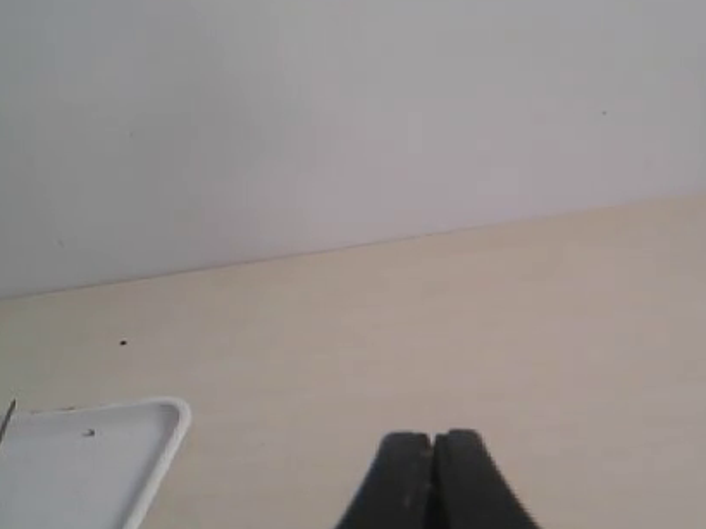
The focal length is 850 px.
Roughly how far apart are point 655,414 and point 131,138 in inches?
17.44

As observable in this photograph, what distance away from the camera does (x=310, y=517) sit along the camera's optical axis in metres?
0.424

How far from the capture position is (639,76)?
0.611m

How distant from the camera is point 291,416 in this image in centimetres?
50.5

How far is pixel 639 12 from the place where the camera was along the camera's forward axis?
1.930 feet

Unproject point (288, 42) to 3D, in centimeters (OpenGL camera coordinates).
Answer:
(-4.7, 16.2, -62.4)

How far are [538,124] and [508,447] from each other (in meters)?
0.288

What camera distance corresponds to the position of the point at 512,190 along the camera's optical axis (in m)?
0.666

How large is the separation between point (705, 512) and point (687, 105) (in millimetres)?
350

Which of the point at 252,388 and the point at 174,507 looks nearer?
the point at 174,507

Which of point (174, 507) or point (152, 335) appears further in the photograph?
point (152, 335)

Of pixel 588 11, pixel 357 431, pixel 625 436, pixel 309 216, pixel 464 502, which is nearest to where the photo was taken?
pixel 464 502

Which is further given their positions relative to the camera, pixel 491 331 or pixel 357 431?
pixel 491 331

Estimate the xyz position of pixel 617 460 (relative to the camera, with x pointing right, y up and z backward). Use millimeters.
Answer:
(130, -97, -412)

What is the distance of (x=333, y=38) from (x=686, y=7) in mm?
252

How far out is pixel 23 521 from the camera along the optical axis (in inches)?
18.42

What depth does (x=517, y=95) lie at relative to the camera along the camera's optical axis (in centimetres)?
62.6

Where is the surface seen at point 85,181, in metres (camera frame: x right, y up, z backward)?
(-0.212, 0.066, -0.698)

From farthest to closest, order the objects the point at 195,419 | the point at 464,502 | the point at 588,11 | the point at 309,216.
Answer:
the point at 309,216 → the point at 588,11 → the point at 195,419 → the point at 464,502

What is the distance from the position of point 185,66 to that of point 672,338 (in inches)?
15.58

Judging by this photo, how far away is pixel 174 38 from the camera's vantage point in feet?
2.072

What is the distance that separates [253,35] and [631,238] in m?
0.315

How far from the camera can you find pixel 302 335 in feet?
1.934
